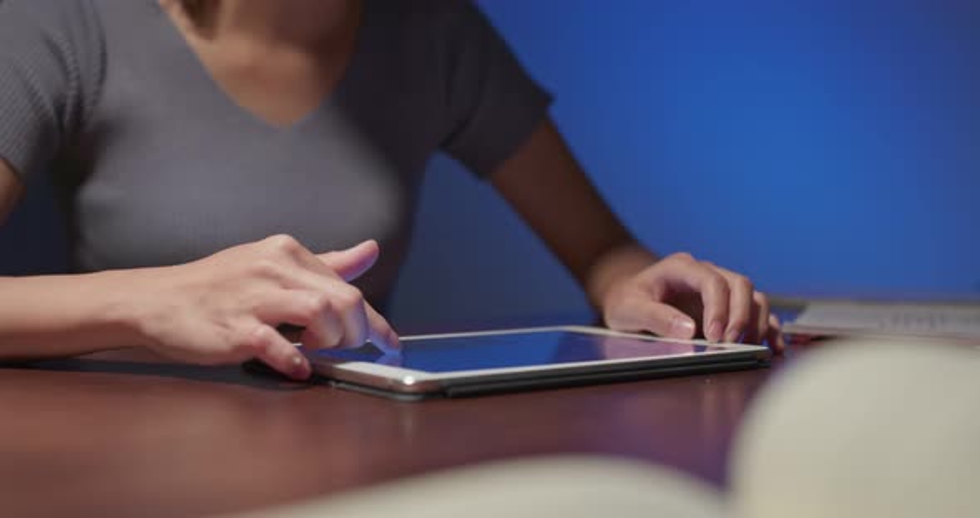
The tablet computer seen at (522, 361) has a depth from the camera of 95.0 cm.
